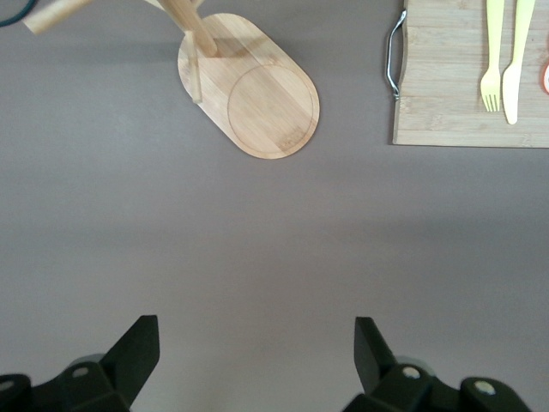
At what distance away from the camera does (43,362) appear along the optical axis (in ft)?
1.818

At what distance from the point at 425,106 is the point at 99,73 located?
457 mm

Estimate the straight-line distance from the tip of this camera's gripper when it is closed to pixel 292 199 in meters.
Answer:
0.346

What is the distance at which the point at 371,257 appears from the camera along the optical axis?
1.699ft

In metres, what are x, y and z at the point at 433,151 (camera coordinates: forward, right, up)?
(0.486, 0.230, 0.086)

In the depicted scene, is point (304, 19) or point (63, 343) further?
point (63, 343)

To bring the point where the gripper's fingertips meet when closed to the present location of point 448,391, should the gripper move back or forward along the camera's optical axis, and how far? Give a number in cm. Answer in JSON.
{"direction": "back", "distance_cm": 6.2}

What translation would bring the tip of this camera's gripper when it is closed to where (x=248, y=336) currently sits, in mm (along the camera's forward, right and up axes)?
(380, -37, -146)

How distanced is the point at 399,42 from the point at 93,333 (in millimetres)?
647

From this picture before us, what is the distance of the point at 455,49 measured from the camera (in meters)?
0.443

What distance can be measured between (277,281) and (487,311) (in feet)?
1.135

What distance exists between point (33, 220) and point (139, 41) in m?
0.313

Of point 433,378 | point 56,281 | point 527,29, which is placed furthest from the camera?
point 56,281

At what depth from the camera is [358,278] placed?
0.524m

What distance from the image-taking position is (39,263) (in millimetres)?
519

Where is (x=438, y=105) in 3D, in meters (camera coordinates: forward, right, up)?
(0.457, 0.224, 0.145)

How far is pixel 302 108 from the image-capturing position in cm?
46.5

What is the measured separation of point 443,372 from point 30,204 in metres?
0.716

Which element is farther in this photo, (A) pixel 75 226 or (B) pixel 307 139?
(A) pixel 75 226

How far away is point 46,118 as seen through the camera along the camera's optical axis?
1.563ft

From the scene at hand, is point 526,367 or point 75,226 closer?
point 75,226

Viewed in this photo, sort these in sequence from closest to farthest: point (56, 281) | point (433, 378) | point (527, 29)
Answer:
point (433, 378) → point (527, 29) → point (56, 281)

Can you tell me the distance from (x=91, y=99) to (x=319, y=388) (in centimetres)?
58.0

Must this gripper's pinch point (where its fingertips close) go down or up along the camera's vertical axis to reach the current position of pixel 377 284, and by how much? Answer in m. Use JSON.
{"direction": "down", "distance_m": 0.056}

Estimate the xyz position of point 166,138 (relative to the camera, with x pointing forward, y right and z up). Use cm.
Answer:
(48.2, -16.0, 10.3)

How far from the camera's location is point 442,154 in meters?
0.487

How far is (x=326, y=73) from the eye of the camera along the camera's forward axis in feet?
1.524
